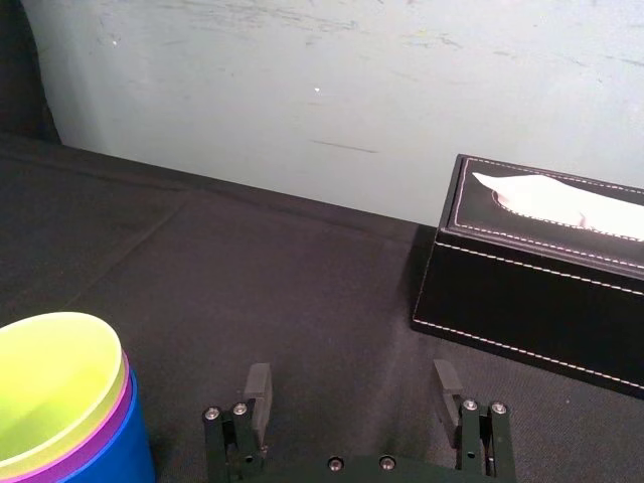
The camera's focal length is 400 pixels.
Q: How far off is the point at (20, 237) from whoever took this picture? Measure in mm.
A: roughly 370mm
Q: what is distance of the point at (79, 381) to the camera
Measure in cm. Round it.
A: roughly 19cm
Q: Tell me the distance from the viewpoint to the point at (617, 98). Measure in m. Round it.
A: roughly 0.51m
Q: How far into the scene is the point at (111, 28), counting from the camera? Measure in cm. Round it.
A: roughly 71cm
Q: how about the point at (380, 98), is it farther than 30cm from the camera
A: yep
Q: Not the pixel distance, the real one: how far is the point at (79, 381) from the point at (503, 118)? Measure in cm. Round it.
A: roughly 59cm
